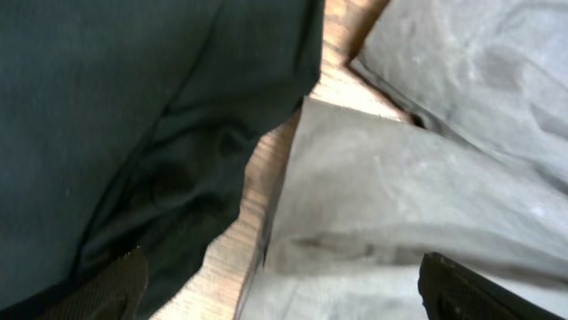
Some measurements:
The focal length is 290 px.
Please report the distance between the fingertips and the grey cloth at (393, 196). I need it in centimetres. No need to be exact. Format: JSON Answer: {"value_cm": 11}
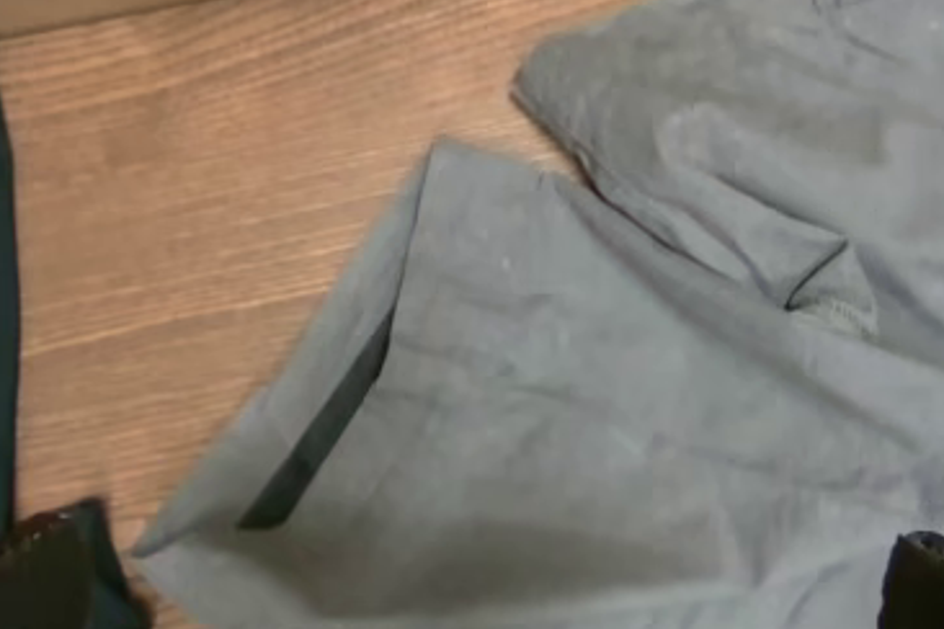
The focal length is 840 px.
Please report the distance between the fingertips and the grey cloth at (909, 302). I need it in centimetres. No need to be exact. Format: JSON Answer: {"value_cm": 36}
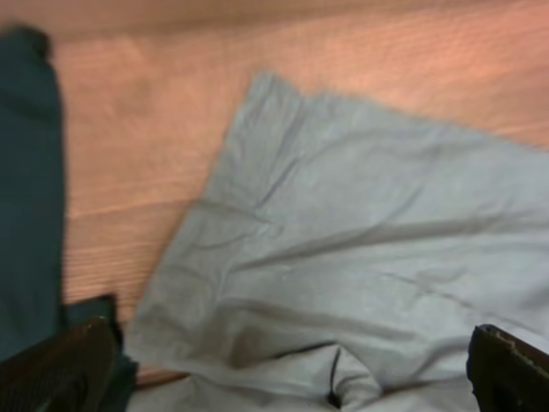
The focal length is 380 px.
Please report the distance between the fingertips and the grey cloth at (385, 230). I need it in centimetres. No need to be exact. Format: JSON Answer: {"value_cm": 27}
